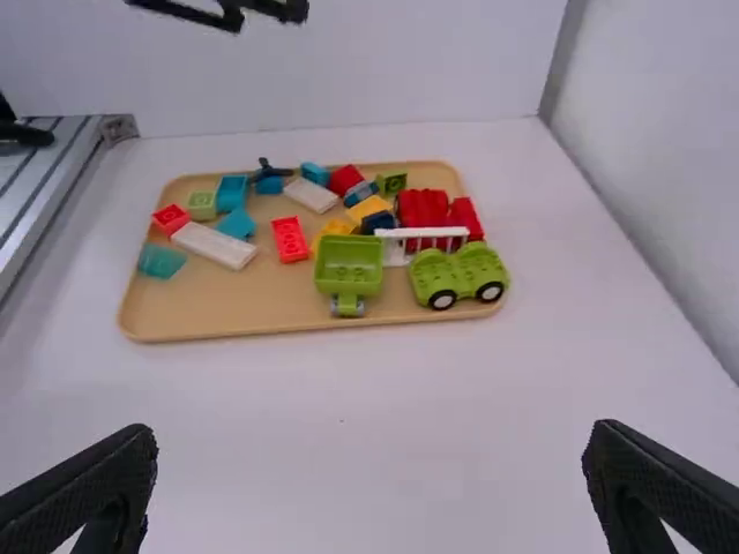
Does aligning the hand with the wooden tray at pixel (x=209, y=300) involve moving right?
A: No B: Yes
A
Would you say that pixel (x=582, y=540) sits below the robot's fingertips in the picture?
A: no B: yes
B
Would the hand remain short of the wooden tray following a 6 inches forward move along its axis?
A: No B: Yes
B
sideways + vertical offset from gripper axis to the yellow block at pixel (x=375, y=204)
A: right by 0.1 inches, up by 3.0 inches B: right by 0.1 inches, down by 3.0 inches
B
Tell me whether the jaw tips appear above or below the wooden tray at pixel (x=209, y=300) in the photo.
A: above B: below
B
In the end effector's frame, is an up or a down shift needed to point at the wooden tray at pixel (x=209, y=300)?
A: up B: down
B
